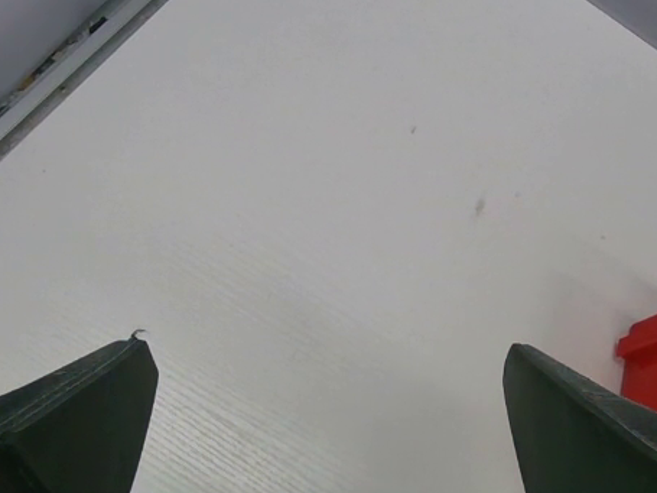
what's the real distance the surface at column 195, row 227 to the surface at column 458, row 440
In metres, please. Roughly is fine. Just the number. 0.21
What distance is there between the surface at column 638, row 146 and the surface at column 399, row 45, in metres? Roughly is fine. Just the number. 0.22
How much greater is the camera distance to the surface at column 612, row 7 than to the surface at column 399, row 45, in metres? Roughly is fine. Just the number. 0.09
Tell me the distance from the viewpoint to the surface at column 195, row 227. In metres, please. Roughly is fine. Just the number. 0.39
What's the range from the camera to the surface at column 638, row 146, in metres? Roughly is fine. Just the number. 0.52
The surface at column 221, row 320 is how far from the camera, in metres? Roughly is fine. Just the number. 0.37
